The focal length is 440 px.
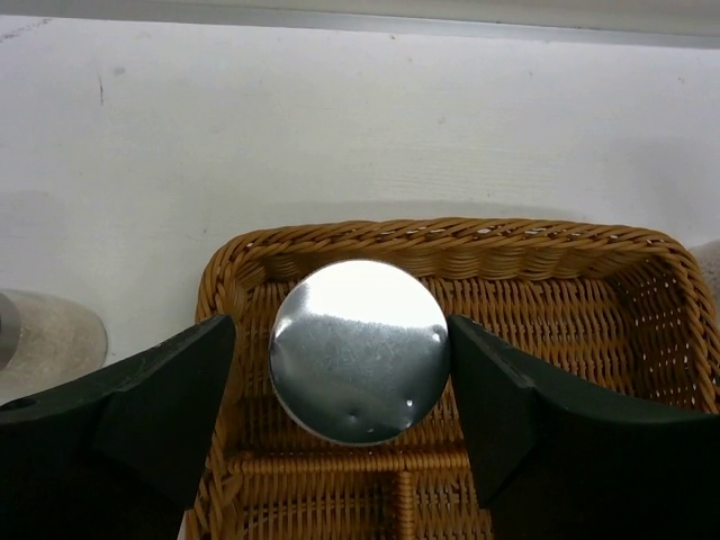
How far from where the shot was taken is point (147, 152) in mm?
312

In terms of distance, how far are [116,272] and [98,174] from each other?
0.074 metres

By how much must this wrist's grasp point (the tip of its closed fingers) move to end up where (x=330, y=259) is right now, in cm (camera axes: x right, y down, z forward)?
(-0.8, -2.7, 10.9)

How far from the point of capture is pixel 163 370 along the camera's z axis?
9.8 cm

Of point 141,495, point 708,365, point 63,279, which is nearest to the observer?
point 141,495

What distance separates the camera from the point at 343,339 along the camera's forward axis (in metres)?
0.136

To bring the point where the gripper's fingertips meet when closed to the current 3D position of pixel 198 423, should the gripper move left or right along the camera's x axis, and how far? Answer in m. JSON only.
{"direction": "left", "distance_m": 0.037}

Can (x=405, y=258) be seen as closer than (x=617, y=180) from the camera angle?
Yes

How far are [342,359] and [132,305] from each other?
8.16 inches

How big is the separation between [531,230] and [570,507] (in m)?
0.215

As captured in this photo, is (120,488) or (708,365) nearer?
(120,488)

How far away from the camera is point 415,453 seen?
0.224 metres

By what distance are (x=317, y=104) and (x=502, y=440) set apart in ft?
0.976

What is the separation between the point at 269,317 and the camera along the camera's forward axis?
0.282 m

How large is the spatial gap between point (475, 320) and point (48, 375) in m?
0.253

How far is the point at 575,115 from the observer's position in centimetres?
35.1

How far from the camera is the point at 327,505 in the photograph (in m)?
0.259

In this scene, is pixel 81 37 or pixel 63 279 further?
pixel 81 37

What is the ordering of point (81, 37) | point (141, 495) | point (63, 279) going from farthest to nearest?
point (81, 37) > point (63, 279) > point (141, 495)

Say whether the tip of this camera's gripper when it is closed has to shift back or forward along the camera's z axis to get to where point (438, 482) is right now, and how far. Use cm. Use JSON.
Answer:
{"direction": "forward", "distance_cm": 11.9}

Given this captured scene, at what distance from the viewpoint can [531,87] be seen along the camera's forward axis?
35.4 cm

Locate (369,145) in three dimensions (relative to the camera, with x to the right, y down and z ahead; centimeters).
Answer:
(1.3, -9.8, 32.8)

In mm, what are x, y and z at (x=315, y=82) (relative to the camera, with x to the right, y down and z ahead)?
(-28, -150, 338)

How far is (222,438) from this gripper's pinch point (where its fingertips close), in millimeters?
110

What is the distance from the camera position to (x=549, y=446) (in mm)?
72

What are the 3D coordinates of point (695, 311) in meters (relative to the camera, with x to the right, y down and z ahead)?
(0.199, 0.020, 0.251)

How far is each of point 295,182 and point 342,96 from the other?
0.082 meters
